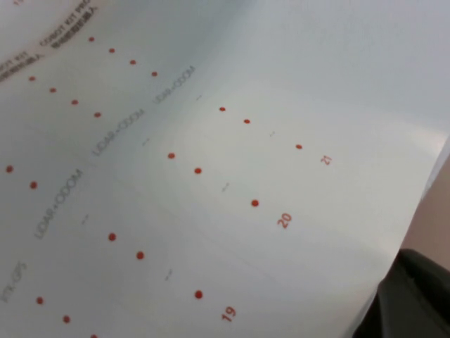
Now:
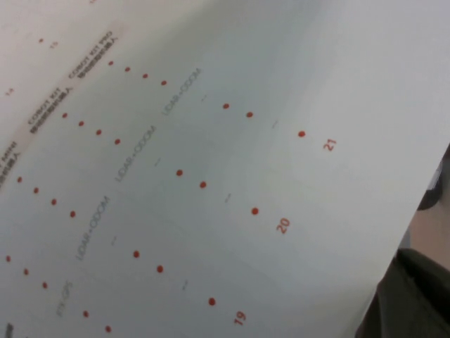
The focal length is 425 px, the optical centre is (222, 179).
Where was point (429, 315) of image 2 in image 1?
on the gripper
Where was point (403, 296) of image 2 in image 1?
on the gripper
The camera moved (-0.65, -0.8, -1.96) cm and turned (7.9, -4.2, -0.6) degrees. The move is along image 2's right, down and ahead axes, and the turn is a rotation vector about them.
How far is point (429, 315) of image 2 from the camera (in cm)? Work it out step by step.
In image 1: it moves with the camera, so can't triangulate
Depth by eye ≈ 7.1 cm
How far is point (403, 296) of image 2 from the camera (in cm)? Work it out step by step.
In image 1: it moves with the camera, so can't triangulate
Depth by eye ≈ 7.8 cm
